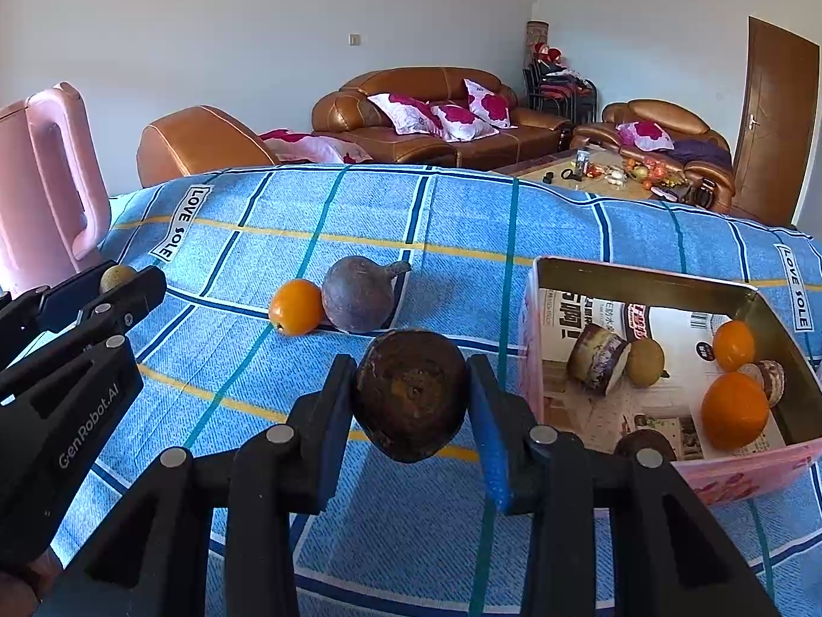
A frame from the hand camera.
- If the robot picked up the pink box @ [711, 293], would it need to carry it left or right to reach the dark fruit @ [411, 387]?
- Left.
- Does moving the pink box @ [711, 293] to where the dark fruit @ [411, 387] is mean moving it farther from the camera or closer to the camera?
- Closer.
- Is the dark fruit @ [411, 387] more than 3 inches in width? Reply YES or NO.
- NO.
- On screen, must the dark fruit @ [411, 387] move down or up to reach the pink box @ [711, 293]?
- Up.
